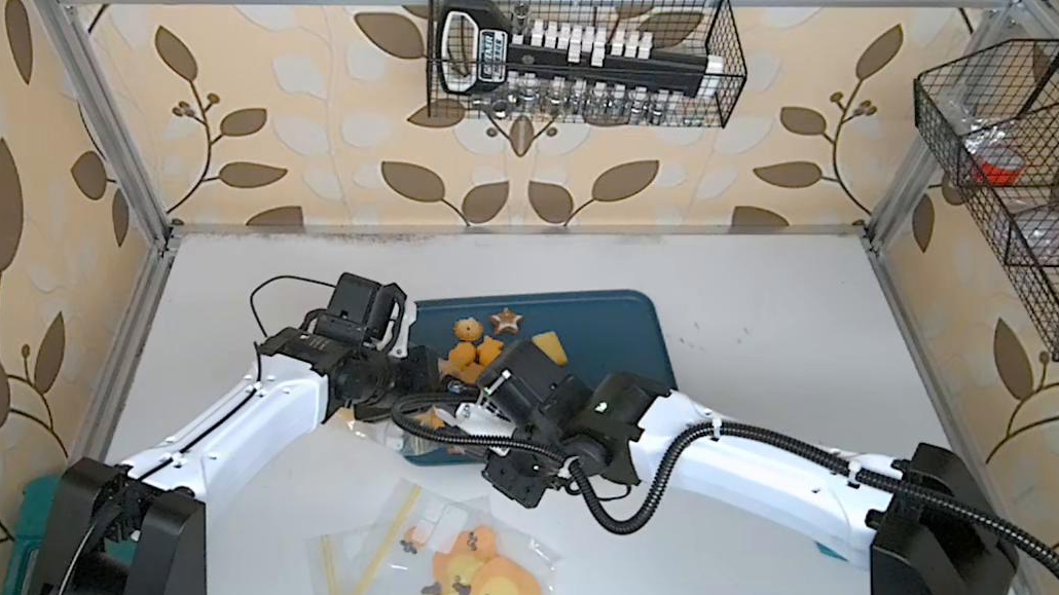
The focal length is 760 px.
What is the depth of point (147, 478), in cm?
48.2
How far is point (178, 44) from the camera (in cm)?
101.7
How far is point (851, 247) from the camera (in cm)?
121.7
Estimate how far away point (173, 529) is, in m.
0.449
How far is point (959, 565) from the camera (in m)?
0.483
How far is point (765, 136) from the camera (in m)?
1.127
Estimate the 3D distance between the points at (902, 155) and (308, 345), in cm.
98.3
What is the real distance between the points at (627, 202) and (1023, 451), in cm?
62.4
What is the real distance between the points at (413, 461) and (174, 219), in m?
0.629
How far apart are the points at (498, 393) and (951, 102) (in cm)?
63.9
